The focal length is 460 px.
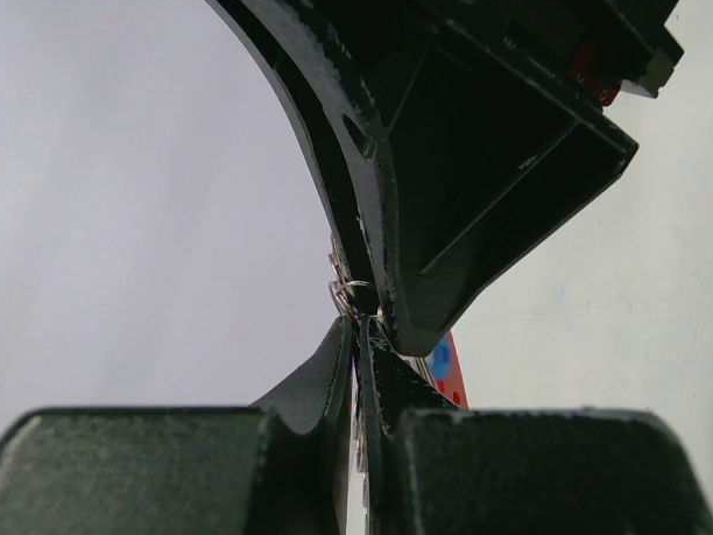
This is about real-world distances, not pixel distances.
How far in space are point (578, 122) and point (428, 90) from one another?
0.033m

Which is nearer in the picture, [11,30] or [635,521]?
[635,521]

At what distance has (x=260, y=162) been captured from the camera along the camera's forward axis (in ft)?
2.514

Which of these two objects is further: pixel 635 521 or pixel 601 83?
pixel 601 83

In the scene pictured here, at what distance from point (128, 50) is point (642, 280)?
775mm

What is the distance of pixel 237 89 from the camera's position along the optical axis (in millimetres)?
773

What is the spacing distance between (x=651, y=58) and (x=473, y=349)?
1.629ft

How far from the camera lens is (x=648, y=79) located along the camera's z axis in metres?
0.096

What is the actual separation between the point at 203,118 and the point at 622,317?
65.9cm

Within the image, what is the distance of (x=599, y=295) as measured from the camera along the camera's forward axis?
42.3 centimetres

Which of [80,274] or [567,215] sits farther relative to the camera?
[80,274]

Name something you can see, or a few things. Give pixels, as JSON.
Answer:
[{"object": "thin silvery keys", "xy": [362, 437]}]

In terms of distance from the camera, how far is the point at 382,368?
98 millimetres

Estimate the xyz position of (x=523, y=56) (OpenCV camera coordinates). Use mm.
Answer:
(29, -37, 80)

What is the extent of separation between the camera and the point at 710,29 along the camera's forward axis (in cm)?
40.3

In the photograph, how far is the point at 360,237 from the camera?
0.129 meters

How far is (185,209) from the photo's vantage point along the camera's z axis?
707 mm

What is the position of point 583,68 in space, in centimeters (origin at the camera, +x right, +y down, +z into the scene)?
(4.7, -4.1, 9.4)
